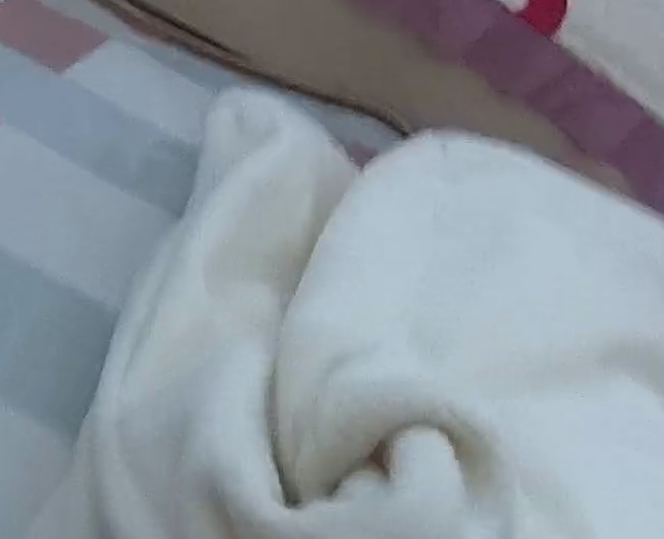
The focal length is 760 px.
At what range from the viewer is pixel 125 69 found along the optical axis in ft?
1.371

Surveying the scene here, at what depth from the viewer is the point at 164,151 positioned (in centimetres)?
38.1

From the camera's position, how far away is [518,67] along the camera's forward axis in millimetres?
464

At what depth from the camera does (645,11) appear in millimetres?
431

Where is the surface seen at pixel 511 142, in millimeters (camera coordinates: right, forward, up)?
(120, 498, 87)

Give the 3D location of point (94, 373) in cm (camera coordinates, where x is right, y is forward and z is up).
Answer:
(-8.5, 26.2, -3.6)

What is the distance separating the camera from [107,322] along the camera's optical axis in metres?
0.282

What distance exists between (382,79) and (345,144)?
2.59 inches

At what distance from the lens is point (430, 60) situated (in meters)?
0.478

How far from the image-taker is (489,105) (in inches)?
19.18

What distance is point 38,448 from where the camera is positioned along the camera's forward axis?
0.750ft

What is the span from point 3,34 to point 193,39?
0.133 m

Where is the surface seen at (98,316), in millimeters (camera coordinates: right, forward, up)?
(-89, 282, -17)

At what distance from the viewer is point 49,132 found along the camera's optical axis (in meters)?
0.345
